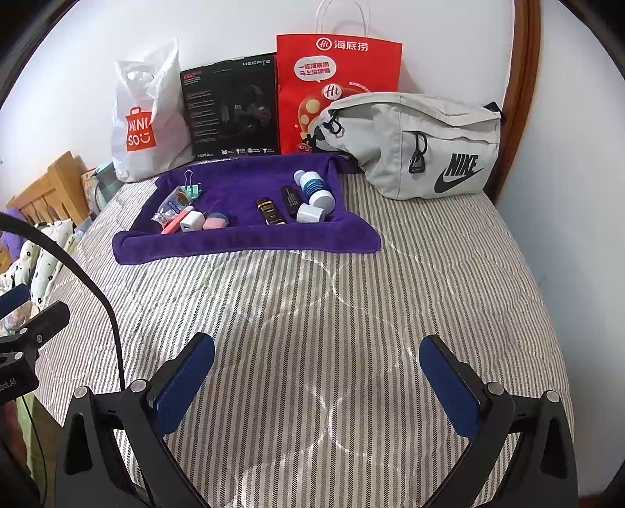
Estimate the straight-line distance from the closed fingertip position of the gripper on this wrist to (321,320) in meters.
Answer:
0.120

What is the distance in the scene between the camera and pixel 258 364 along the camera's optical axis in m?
0.215

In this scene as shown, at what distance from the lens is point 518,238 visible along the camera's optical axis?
0.485 metres

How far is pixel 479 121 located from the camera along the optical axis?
320 mm

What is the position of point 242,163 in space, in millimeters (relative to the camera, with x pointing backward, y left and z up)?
(-413, 143, 195)

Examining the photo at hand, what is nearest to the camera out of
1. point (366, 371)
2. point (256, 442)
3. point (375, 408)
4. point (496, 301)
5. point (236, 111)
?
point (256, 442)

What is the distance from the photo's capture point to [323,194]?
0.326 metres

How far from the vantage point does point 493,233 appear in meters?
0.348

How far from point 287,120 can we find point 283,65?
0.121 meters

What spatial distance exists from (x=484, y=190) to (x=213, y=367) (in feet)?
2.487

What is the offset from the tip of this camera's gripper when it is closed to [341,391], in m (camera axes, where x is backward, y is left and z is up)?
(-0.070, -0.021, -0.079)

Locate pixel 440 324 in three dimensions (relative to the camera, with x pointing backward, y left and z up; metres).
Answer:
(-0.242, -0.139, -0.067)

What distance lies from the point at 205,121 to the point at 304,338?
491 mm

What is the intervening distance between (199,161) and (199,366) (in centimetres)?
56.0

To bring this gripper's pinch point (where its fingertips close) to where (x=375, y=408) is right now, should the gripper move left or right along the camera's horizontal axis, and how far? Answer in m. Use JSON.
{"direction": "right", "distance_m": 0.052}

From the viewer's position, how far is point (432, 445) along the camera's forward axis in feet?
0.521

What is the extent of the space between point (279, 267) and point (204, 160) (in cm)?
39.5

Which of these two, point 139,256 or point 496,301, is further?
point 139,256

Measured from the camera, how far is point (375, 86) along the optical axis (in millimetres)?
346

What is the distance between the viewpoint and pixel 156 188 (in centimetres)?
43.4

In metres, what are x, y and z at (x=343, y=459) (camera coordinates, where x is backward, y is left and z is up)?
(-0.158, -0.023, -0.168)

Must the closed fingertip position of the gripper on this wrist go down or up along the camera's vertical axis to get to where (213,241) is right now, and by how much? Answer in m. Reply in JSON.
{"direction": "up", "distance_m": 0.068}

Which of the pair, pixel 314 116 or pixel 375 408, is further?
pixel 314 116

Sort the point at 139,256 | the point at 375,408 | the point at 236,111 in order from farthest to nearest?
the point at 236,111, the point at 139,256, the point at 375,408

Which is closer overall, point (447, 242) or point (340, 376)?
point (340, 376)

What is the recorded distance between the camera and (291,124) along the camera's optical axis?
0.415m

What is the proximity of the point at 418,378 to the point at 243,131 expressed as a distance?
1.750 feet
